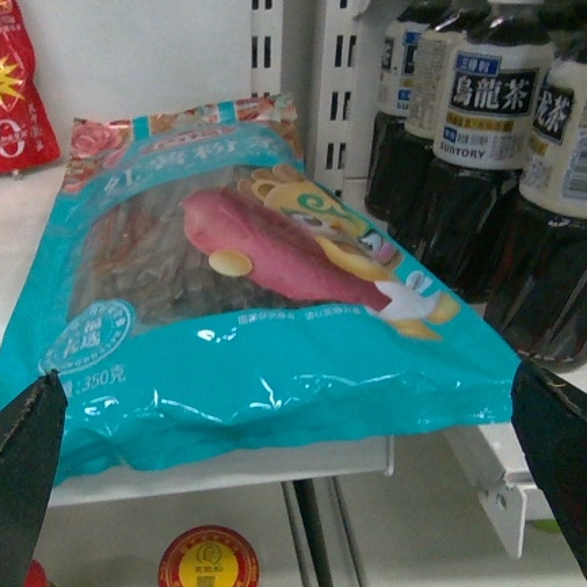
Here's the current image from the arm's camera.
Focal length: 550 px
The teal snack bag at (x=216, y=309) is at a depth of 9.3 inches.
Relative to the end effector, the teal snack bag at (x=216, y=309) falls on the left.
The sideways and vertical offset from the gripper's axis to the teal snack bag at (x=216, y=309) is 0.7 inches left and 2.5 inches down.
